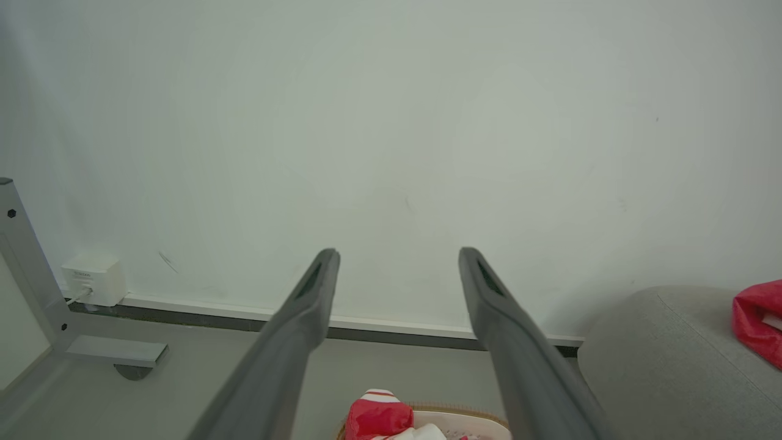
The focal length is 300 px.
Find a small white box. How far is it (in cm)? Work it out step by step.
Pixel: (91, 278)
Edges: (68, 286), (123, 274)
Apparent size = √((123 − 68)² + (286 − 274)²) = 56 px
True size ≈ 10.4 cm
Distance from the camera = focal length × true size ÷ apparent size = 300 × 10.4 ÷ 56 = 55.7 cm
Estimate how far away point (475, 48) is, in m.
0.45
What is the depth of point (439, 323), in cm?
71.7
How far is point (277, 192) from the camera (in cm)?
54.3
